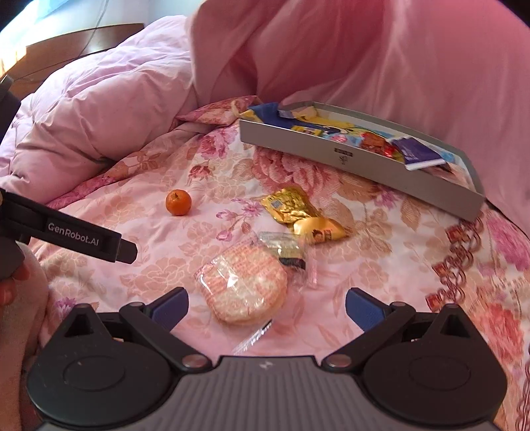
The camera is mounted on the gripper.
**Question:** To spot the tangerine @ (177, 199) near the end of an edge-to-edge sweep of the photo, should the sweep begin at the right or left edge?
**Answer:** right

**Question:** If held right in front of the wrist camera, which would block less of the view, the tangerine @ (177, 199) or the round cake?
**Answer:** the tangerine

**Question:** With y growing downward, would a filter keeping objects whose y is greater than the y of the round cake keep the tangerine @ (177, 199)?
**Answer:** no

**Question:** If both were moved onto an empty tray, which would take up less of its surface, the tangerine @ (177, 199) or the round cake?
**Answer:** the tangerine

**Question:** Under the convention that brightness falls off with distance from the lens in a depth image, which object shows up more brightly, the round cake or the tangerine @ (177, 199)?
**Answer:** the round cake

**Question:** In the picture, is moving to the tangerine @ (177, 199) from the centre a move towards or away from the left edge?
**Answer:** towards

